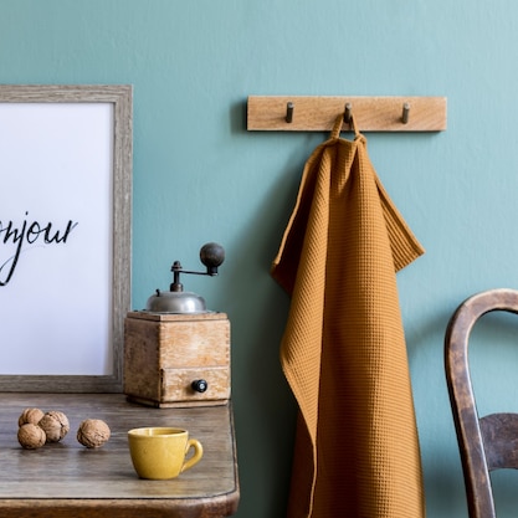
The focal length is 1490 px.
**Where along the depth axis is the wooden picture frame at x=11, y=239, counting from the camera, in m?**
2.194 m, roughly.

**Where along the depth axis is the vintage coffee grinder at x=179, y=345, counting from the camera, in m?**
2.005 m, roughly.

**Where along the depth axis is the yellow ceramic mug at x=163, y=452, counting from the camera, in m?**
1.610 m, roughly.

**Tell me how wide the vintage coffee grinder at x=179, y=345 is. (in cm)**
It's about 14.4 cm across.

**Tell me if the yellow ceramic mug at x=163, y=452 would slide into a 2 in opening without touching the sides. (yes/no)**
no

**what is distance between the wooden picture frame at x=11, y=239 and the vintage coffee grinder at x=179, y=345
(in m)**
That's roughly 0.339 m.

